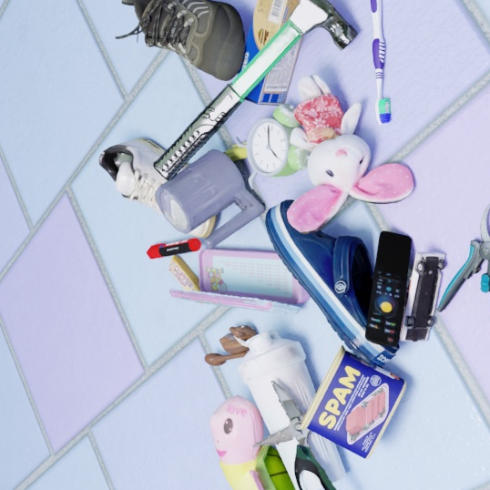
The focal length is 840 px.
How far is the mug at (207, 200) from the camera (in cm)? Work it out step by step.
Edge pixels: (167, 219), (244, 166)
Real size across the view ≈ 13.4 cm
Apparent size = √((244 − 167)² + (219 − 166)²) = 93 px
Distance from the camera = focal length × real size ÷ apparent size = 840 × 13.4 ÷ 93 = 121.0 cm
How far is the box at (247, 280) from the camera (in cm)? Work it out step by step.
Edge pixels: (170, 290), (307, 300)
Real size across the view ≈ 19.8 cm
Apparent size = √((307 − 170)² + (300 − 290)²) = 137 px
Distance from the camera = focal length × real size ÷ apparent size = 840 × 19.8 ÷ 137 = 121.4 cm
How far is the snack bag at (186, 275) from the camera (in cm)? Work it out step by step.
Edge pixels: (179, 255), (182, 298)
Real size across the view ≈ 6.8 cm
Apparent size = √((182 − 179)² + (298 − 255)²) = 43 px
Distance from the camera = focal length × real size ÷ apparent size = 840 × 6.8 ÷ 43 = 132.8 cm
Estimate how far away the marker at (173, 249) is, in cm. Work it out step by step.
Edge pixels: (145, 252), (202, 243)
Real size across the view ≈ 9.0 cm
Apparent size = √((202 − 145)² + (252 − 243)²) = 58 px
Distance from the camera = focal length × real size ÷ apparent size = 840 × 9.0 ÷ 58 = 130.3 cm
